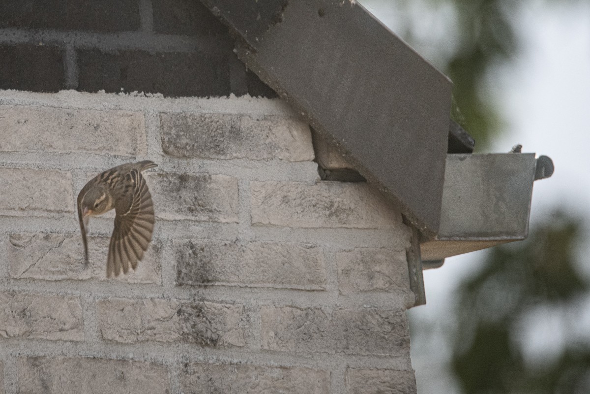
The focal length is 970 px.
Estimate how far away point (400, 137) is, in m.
1.31
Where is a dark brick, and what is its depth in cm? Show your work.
Position in the image: (154, 73)
Edges: (79, 67), (229, 77)
Size in pixels = √((229 - 79)² + (77 - 67)²) = 150 px
Actual size ≈ 20.7 cm
Depth = focal length · actual size / size in pixels = 970 · 20.7 / 150 = 133.9 cm
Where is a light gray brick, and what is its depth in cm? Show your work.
Position in the image: (235, 137)
Edges: (162, 132), (310, 142)
Size in pixels = √((310 - 162)² + (142 - 132)²) = 148 px
Actual size ≈ 20.4 cm
Depth = focal length · actual size / size in pixels = 970 · 20.4 / 148 = 133.7 cm
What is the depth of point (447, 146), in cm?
134.1
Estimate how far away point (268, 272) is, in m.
1.32
